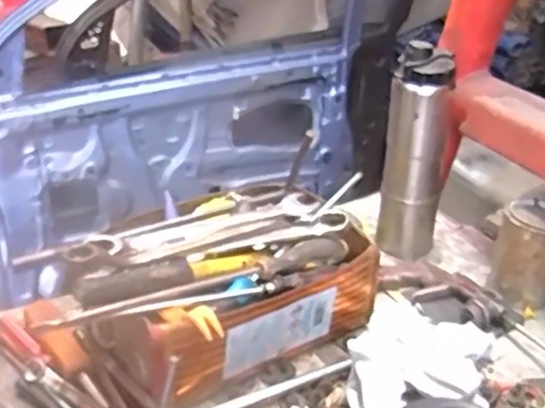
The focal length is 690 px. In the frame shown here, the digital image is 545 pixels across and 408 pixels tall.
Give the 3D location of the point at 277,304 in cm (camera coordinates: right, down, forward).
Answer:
(0.5, 8.9, 62.7)

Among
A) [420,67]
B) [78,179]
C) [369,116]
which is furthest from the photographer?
[369,116]

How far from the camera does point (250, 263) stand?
0.66 metres

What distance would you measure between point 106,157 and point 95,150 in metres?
0.03

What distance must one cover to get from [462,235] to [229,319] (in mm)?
396

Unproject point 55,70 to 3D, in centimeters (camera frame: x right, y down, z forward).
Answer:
(-53.3, -33.1, 169.0)

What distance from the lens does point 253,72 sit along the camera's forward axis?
5.565ft

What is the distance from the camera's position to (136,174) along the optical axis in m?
1.59

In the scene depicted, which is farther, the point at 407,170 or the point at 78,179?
the point at 78,179

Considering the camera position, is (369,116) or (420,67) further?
(369,116)

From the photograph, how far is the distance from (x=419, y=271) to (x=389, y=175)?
0.12 meters

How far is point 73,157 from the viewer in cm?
154.3

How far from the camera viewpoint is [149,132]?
1.60 m

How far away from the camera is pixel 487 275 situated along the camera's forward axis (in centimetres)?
80.0

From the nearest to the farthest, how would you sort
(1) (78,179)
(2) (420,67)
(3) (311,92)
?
(2) (420,67) < (1) (78,179) < (3) (311,92)

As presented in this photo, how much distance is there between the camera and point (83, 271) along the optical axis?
1.899 feet

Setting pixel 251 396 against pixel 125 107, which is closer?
pixel 251 396

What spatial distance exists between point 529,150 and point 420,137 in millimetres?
116

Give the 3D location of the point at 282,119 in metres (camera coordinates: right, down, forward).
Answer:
(0.025, -0.215, 1.719)

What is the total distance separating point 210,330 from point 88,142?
3.537 feet

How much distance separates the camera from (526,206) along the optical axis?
30.20 inches

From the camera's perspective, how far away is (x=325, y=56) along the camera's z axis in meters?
1.74

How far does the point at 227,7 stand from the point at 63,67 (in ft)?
2.59
